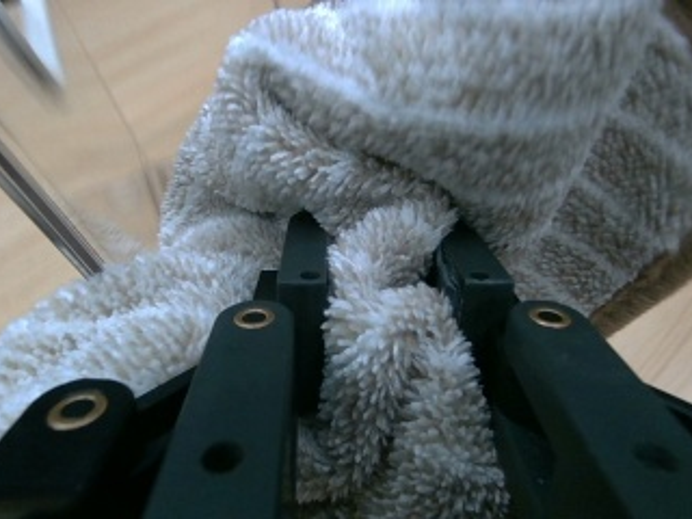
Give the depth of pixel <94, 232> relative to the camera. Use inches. 8.4 inches
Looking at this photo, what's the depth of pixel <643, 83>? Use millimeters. 93 millimeters
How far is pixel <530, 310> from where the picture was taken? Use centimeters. 7.6 centimeters
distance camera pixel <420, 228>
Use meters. 0.087 meters
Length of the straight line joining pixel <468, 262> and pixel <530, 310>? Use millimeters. 13 millimeters
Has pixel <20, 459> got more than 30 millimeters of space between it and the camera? yes
